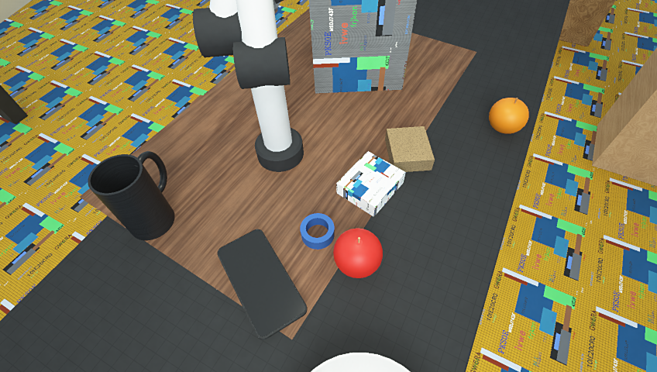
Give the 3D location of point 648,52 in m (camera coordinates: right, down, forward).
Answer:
(1.741, -0.728, 2.016)

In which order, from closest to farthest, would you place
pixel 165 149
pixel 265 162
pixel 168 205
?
pixel 168 205 < pixel 265 162 < pixel 165 149

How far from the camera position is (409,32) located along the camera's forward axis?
2.038 ft

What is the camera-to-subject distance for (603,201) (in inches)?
57.15

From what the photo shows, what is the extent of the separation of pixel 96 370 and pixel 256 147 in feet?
1.165

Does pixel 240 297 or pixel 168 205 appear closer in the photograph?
pixel 240 297

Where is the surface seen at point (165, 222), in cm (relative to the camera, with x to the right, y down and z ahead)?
(-23.4, 5.3, 53.1)

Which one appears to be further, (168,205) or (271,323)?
(168,205)

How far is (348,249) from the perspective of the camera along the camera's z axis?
1.494 feet

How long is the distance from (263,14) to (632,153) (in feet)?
5.252

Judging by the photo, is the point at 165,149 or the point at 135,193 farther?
the point at 165,149

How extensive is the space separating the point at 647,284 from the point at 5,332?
1685 millimetres

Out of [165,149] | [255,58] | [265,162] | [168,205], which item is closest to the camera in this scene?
[255,58]

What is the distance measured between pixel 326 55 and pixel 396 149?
213 mm

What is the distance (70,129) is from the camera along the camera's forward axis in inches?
69.80

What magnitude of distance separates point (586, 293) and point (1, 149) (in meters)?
2.472

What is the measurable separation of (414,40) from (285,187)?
18.56 inches

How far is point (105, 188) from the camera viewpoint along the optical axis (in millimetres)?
490

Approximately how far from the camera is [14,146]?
171.8 centimetres

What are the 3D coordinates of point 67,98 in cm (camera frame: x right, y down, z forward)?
(-134.6, -45.0, 191.1)

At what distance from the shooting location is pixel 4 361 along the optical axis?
1.449ft

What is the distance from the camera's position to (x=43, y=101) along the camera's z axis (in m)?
1.901

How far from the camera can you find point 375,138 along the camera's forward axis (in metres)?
0.642
